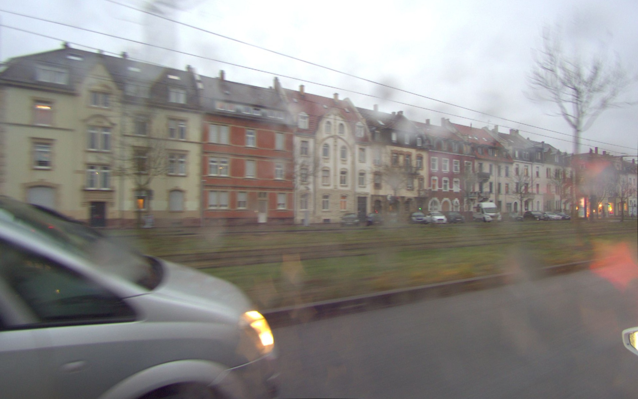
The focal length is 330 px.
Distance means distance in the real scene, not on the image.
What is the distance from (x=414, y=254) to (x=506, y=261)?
236cm

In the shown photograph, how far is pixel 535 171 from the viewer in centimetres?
7066

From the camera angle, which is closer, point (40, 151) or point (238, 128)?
point (40, 151)

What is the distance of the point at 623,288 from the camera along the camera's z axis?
7.71 m

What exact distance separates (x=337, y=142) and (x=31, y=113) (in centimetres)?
3170

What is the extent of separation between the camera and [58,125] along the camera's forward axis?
95.5ft

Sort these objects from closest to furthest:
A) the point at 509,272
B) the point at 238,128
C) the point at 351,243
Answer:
the point at 509,272, the point at 351,243, the point at 238,128

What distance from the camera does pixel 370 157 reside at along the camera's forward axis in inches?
1858

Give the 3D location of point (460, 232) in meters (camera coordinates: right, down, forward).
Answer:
(8.08, 1.72, 19.00)

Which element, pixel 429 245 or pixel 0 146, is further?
pixel 0 146

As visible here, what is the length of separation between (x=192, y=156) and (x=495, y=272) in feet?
110

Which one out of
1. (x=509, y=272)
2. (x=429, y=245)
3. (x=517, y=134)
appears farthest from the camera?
(x=517, y=134)

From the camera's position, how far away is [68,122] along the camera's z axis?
29.6 m

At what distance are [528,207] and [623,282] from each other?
71024 millimetres

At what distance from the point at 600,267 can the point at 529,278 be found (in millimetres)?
2710

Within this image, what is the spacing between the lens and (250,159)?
126 feet

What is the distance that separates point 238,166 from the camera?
123 ft

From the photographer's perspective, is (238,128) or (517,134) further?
(517,134)

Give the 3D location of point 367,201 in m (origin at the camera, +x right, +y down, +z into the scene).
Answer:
(6.55, -0.10, 46.75)

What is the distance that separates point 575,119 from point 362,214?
35626 mm

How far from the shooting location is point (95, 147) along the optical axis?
30579mm

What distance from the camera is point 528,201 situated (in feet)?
226

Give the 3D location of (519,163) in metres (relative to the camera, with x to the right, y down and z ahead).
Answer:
(40.70, -7.67, 67.36)
